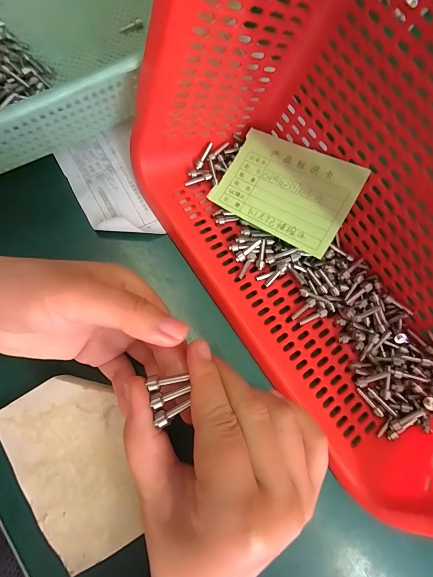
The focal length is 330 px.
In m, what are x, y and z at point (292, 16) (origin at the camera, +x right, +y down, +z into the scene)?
(0.044, -0.159, 0.195)

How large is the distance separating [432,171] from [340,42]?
3.72 inches

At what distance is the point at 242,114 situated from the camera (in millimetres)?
251

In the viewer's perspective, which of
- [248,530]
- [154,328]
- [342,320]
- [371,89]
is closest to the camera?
[248,530]

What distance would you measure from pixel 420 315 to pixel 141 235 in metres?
0.211

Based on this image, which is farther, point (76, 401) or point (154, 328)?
point (76, 401)

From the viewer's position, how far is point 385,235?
0.744 feet

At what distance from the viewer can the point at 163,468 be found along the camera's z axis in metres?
0.153

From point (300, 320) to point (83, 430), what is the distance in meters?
0.164

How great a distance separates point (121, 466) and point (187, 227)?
16.9 cm

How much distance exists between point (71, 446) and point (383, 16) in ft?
1.018

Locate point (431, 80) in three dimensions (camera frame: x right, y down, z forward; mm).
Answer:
(113, -109, 174)

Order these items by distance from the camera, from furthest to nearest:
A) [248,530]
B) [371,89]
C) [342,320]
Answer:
[342,320] > [371,89] > [248,530]

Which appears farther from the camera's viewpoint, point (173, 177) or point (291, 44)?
point (173, 177)

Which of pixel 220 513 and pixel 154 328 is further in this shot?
pixel 154 328

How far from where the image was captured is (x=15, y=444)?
0.212 meters

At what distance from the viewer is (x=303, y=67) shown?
22.1 centimetres

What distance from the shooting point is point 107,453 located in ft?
0.700

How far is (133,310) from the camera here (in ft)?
0.502

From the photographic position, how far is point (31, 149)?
244 mm

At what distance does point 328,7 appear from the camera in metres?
0.194

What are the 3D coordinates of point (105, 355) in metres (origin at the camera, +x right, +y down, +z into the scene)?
(-0.069, 0.041, 0.207)

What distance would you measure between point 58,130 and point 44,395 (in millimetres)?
185
